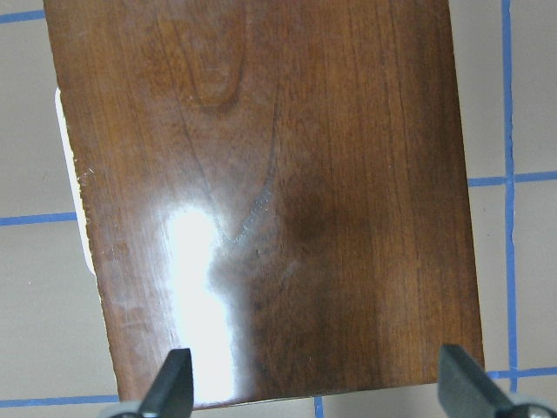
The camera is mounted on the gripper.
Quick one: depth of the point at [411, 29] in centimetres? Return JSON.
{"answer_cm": 25.6}

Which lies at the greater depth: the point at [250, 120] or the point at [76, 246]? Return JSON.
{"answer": "point at [76, 246]"}

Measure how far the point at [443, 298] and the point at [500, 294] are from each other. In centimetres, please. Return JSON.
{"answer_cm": 26.4}

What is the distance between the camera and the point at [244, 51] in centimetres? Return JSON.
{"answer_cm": 26.1}

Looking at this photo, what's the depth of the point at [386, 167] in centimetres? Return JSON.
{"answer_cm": 26.6}

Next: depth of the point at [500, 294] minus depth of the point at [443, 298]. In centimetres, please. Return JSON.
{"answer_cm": 21.0}

